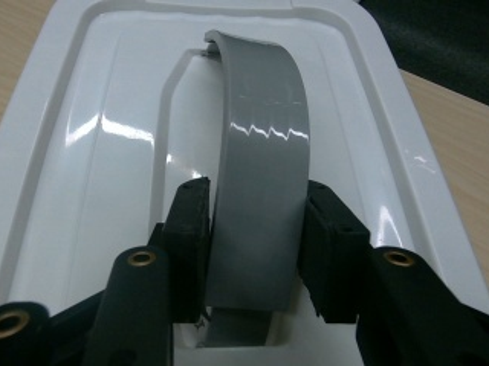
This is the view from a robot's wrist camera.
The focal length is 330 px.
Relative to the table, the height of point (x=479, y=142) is 0.0 centimeters.
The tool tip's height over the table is 14.1 centimeters.
